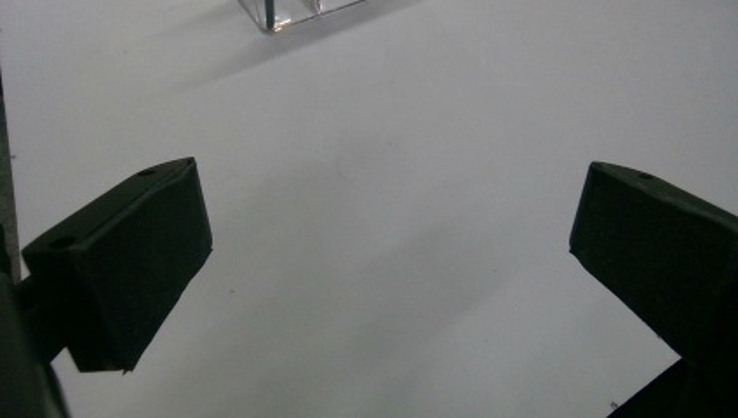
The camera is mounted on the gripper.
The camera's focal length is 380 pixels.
From the camera's point of view, is point (683, 54) or point (180, 330) farther away?
Options: point (180, 330) | point (683, 54)
Answer: point (683, 54)
Less than 0.09 m from the camera: is that where point (538, 145) is?
Options: Yes | No
Answer: No
Compute the depth of point (389, 94) in camera coordinates.
Options: 0.11 m | 0.24 m | 0.49 m | 1.03 m
Answer: 0.24 m
Work out how far point (683, 54) is from point (538, 145).
Options: 0.08 m | 0.15 m | 0.28 m
Answer: 0.15 m
Measured from the camera, is point (496, 121) farther than point (469, 340)?
Options: No | Yes
Answer: Yes
Can you tell how far point (429, 188) is from the camera?
Options: 0.33 m | 0.20 m | 0.54 m
Answer: 0.20 m
